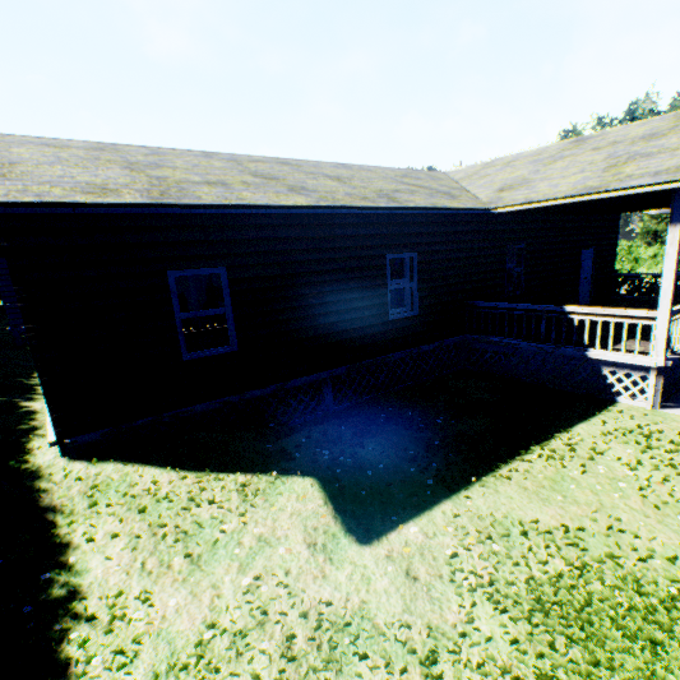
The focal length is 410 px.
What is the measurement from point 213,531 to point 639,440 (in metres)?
7.34

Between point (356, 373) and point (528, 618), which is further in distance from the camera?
point (356, 373)

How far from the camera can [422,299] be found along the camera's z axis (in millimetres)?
10907

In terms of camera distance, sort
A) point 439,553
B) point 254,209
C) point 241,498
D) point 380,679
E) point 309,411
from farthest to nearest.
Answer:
point 309,411 > point 254,209 > point 241,498 > point 439,553 > point 380,679

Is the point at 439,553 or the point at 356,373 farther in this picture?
the point at 356,373

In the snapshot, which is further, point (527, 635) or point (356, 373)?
point (356, 373)

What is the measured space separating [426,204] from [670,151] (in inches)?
202

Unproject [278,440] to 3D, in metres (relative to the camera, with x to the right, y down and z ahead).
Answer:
(-1.09, 1.84, 7.34)

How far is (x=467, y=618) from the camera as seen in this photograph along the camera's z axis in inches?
152

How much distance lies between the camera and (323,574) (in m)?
4.54

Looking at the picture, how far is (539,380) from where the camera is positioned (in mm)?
10404

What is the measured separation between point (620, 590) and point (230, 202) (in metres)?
7.06

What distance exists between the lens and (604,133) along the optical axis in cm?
1245

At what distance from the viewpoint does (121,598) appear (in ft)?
14.1

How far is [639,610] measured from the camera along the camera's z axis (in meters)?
3.71

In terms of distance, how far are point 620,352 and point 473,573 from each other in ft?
22.3

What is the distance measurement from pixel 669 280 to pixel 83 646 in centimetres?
1048

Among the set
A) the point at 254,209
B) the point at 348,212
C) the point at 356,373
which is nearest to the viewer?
the point at 254,209

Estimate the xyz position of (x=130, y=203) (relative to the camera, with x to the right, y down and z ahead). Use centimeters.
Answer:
(-276, -179, 566)

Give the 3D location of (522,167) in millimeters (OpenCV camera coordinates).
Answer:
(5628, -5255, 12652)

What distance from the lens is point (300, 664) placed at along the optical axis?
11.7 ft

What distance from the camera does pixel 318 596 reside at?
4265 mm

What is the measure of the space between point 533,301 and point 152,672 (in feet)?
46.4
